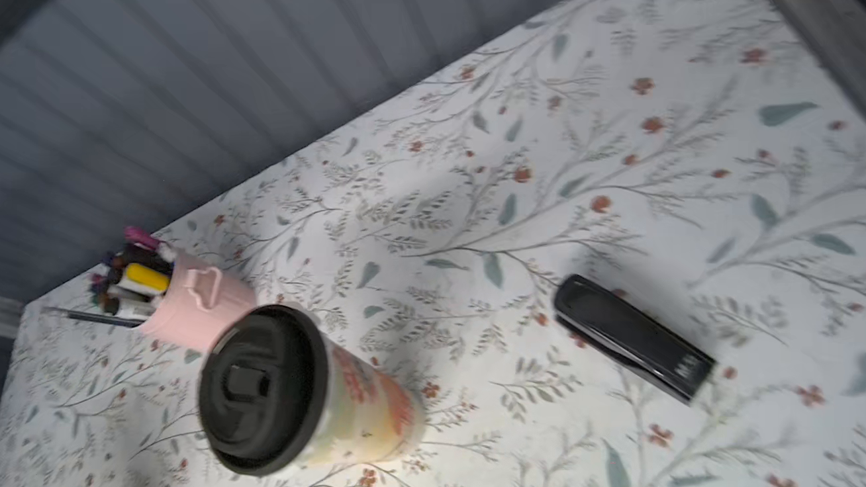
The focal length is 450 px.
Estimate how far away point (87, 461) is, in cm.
59.4
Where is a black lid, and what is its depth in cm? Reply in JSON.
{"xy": [263, 378], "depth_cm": 23.7}
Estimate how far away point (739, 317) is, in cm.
30.3
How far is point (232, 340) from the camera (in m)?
0.259
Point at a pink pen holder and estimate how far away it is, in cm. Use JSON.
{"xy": [206, 301], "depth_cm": 46.8}
